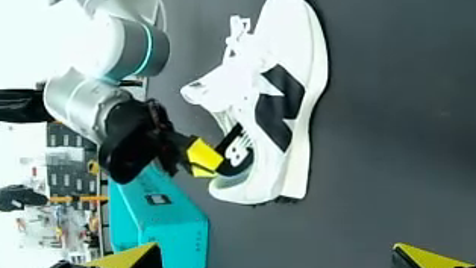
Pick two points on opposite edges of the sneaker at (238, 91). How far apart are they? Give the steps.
Physical size ≈ 15.8 cm
Opposite edges: (189, 82), (314, 107)
Apparent size = sqrt((314 - 189)^2 + (107 - 82)^2) = 127 px
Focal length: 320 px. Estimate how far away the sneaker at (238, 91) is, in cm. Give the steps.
Distance from the camera = focal length * physical size / apparent size = 320 * 15.8 / 127 = 39.8 cm
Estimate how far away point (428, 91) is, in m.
0.294
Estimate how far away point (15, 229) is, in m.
2.572
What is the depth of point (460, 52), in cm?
26.5
